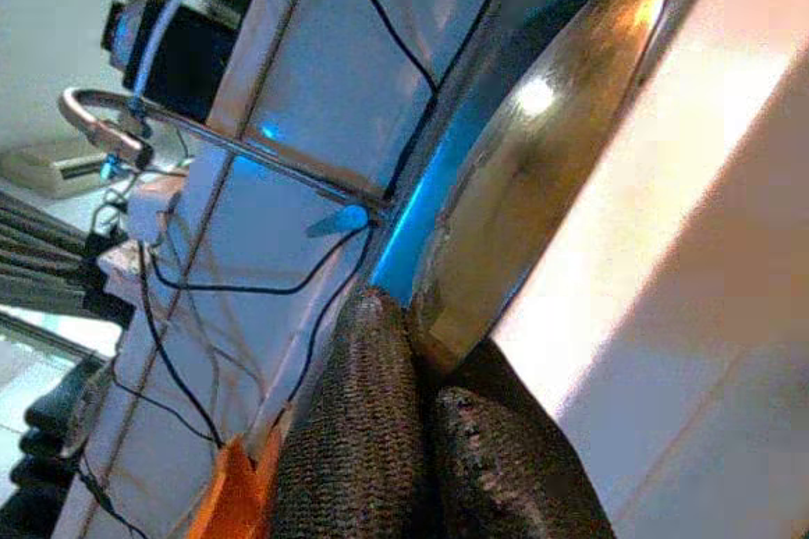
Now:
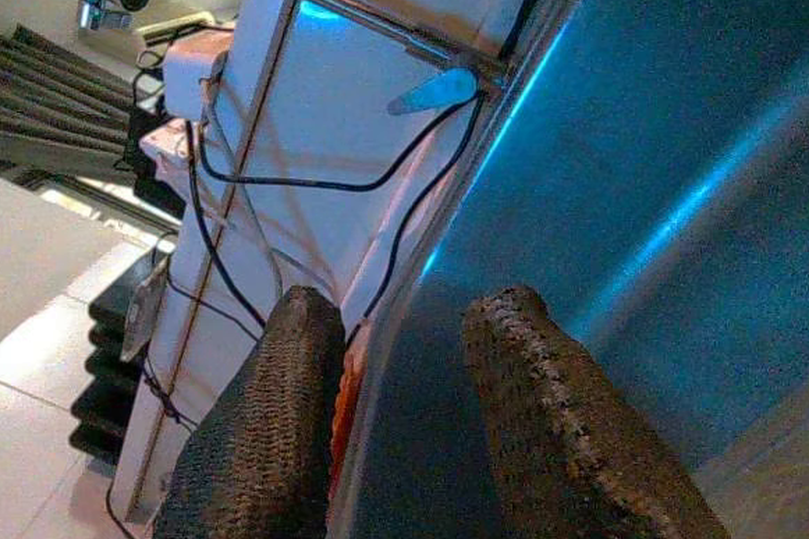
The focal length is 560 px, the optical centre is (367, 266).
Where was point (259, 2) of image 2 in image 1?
[206, 157]
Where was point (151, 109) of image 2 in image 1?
[106, 234]
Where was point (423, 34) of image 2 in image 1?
[329, 181]
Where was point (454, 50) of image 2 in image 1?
[351, 193]
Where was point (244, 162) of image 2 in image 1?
[187, 274]
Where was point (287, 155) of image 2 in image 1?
[224, 268]
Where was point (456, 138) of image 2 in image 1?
[355, 254]
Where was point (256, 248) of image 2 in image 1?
[198, 344]
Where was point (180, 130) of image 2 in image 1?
[132, 251]
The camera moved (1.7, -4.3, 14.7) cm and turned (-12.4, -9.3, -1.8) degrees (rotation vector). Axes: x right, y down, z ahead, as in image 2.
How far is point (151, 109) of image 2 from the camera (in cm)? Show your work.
In image 1: (106, 234)
Lens distortion: small
With the camera's turn undone = (106, 234) rotated by (12.4, 9.3, 1.8) degrees = (206, 108)
Shift in x = 206 − 151 = 55 px
Pixels from centre = 206 − 367 = -161 px
Depth = (focal length × move right − pixels from centre × move ahead) / shift = (560 × 1.7 − (-161) × 14.7) / 55 = (952 − (-2366.7)) / 55 = 3318.7 / 55 = 60.3 cm
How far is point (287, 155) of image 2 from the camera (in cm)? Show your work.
In image 1: (224, 268)
Lens distortion: small
With the camera's turn undone = (224, 268) rotated by (12.4, 9.3, 1.8) degrees = (318, 143)
Shift in x = 318 − 287 = 31 px
Pixels from centre = 318 − 367 = -49 px
Depth = (focal length × move right − pixels from centre × move ahead) / shift = (560 × 1.7 − (-49) × 14.7) / 31 = (952 − (-720.3)) / 31 = 1672.3 / 31 = 53.9 cm
